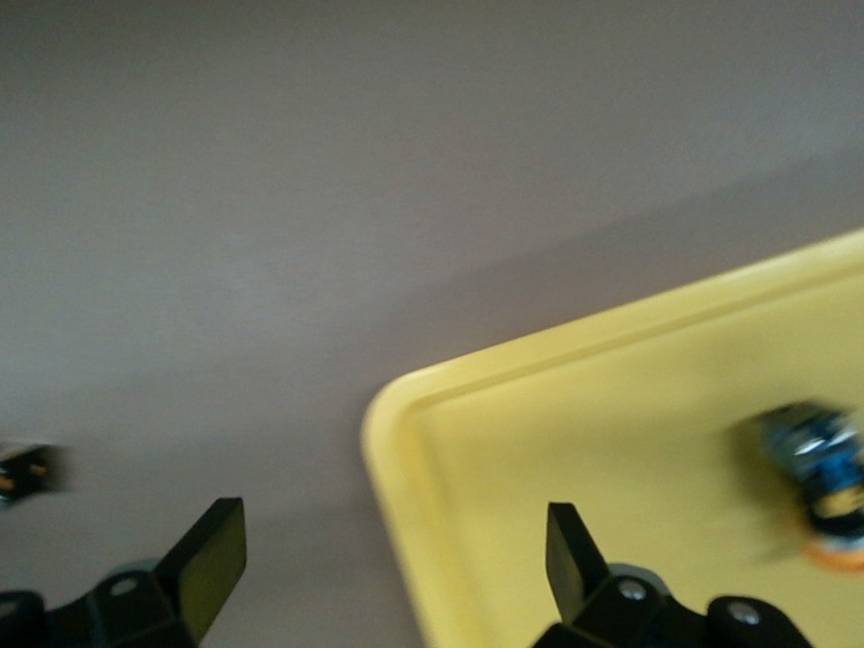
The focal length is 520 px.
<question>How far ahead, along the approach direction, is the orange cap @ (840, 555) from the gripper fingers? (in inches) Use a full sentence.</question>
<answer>In the gripper's forward direction, the gap from the tips to the orange cap @ (840, 555) measures 3.3 in.</answer>
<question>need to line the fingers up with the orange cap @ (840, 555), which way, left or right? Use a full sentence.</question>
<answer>With respect to the fingers, the orange cap @ (840, 555) is located on the right.</answer>
